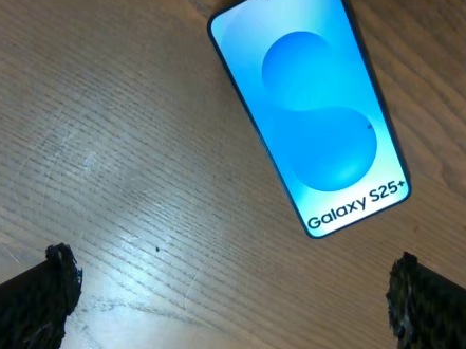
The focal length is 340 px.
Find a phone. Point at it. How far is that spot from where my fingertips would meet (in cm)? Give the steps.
Where the fingertips would meet: at (229, 280), depth ≈ 9.5 cm
Phone: at (285, 36), depth ≈ 19.0 cm
Ahead = object depth - fingertip depth = 19.0 - 9.5 = 9.5 cm
Right of the fingertips ≈ 3.0 cm
Down from the fingertips ≈ -10.2 cm
Total distance = √(ahead² + right² + down²) = √(9.5² + 3.0² + (-10.2)²) = 14.3 cm
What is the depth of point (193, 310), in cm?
25.3
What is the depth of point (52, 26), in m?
0.189
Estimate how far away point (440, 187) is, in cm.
23.5
